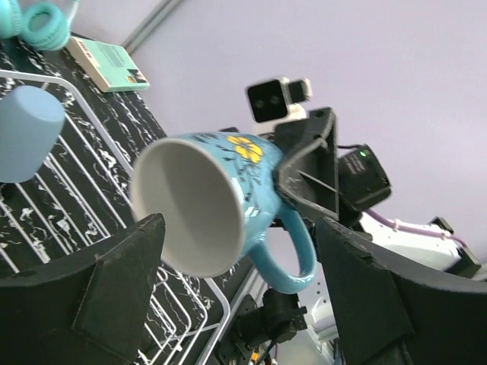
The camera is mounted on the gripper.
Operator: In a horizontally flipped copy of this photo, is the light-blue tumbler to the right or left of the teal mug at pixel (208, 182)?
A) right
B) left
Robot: A) right
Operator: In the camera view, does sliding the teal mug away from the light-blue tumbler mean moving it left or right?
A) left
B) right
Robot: B) right
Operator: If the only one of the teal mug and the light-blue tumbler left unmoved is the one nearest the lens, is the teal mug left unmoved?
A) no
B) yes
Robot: B) yes
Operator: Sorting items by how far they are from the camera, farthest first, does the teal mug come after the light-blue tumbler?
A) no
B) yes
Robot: B) yes
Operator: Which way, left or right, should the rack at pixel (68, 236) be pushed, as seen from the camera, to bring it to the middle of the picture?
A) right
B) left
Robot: A) right
